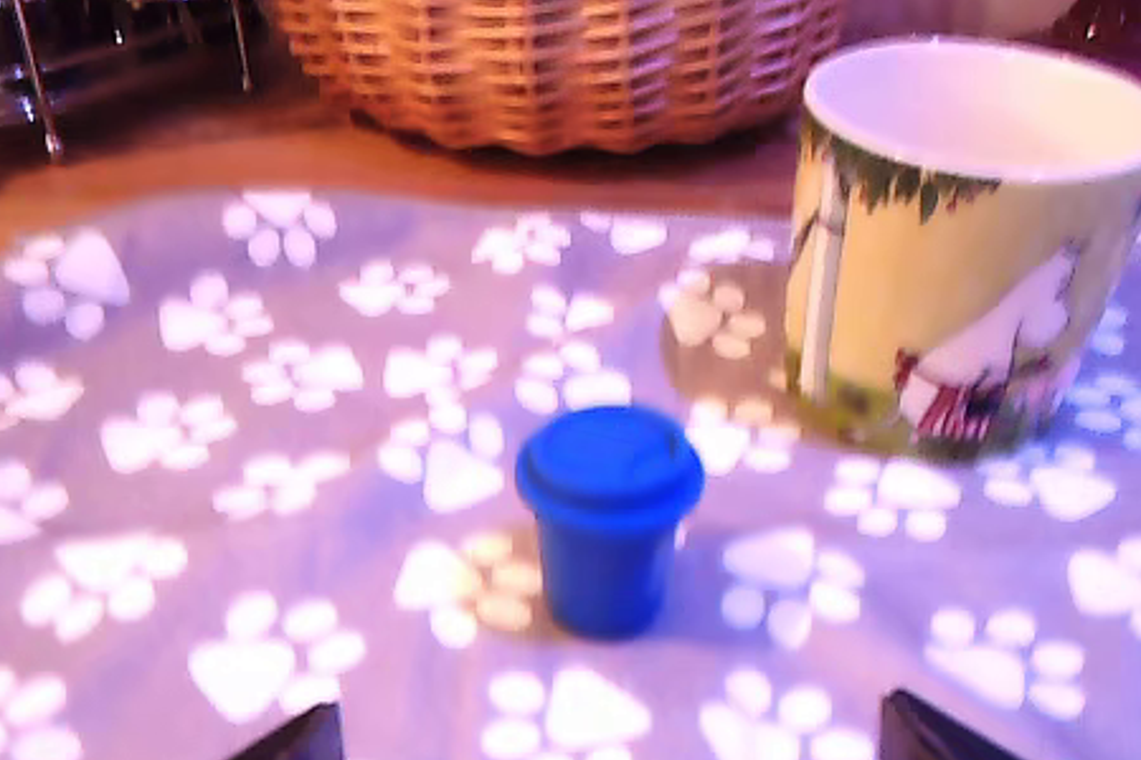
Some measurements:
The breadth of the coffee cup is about 0.07 m.
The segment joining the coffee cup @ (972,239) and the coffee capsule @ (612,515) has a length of 0.10 m.
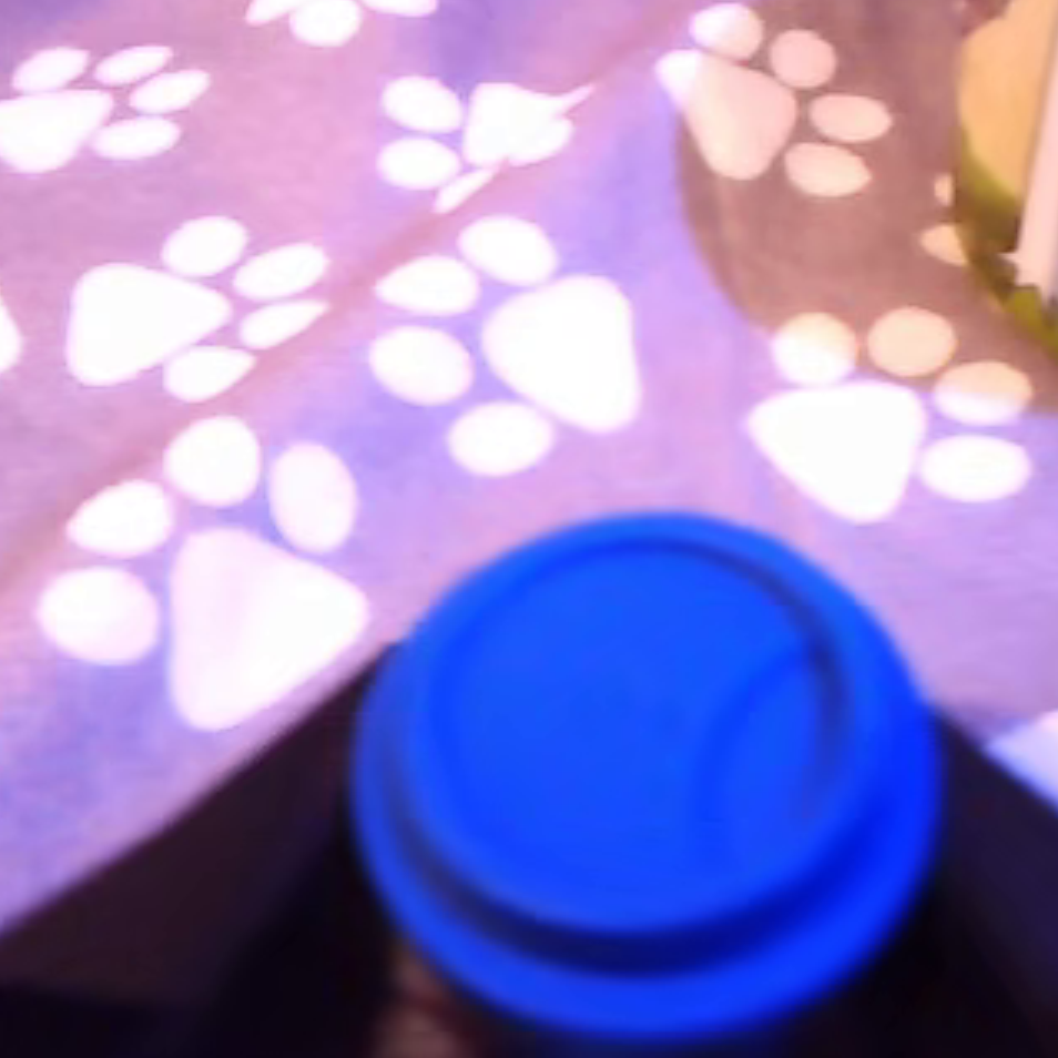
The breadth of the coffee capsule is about 0.03 m.
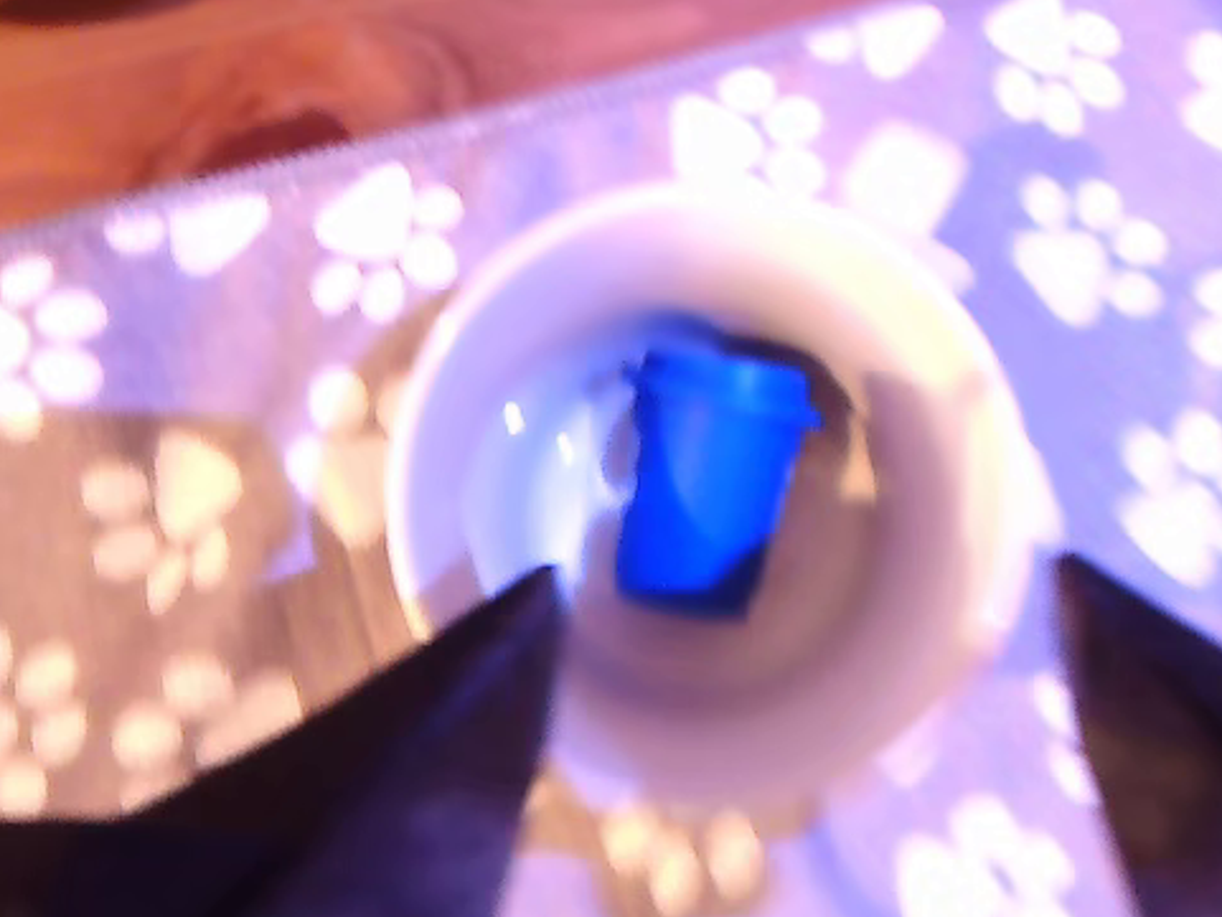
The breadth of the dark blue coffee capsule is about 0.03 m.
